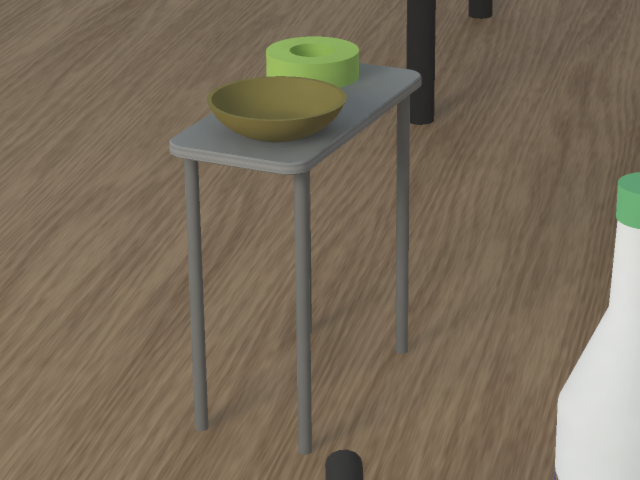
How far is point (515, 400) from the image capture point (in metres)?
1.297

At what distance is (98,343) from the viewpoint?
1.388 meters

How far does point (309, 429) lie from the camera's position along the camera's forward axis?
122.4cm

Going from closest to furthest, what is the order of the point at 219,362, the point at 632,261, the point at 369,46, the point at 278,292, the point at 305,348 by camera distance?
the point at 632,261 < the point at 305,348 < the point at 219,362 < the point at 278,292 < the point at 369,46

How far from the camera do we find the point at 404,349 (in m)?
1.365

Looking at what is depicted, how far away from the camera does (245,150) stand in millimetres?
1157

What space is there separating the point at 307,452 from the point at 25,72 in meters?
0.890

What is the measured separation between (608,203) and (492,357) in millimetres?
326

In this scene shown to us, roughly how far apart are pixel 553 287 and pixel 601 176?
0.254m

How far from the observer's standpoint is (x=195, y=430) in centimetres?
126.2

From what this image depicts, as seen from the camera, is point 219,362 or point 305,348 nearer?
point 305,348

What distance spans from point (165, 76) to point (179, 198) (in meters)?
0.355

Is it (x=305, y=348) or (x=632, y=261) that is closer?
(x=632, y=261)

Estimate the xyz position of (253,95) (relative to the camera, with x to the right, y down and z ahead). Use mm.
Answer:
(-44, -95, 1214)

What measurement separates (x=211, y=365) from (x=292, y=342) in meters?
0.069

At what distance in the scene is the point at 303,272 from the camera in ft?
3.866

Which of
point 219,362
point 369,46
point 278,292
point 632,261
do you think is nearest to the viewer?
point 632,261

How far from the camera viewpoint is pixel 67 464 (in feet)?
4.008

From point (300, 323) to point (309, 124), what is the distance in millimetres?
133

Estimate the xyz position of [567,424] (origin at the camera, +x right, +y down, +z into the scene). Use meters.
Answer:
(0.118, 0.088, 0.885)

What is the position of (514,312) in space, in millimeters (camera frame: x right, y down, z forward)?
(150, 56, 1430)

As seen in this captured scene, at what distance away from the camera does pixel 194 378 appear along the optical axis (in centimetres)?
124.7
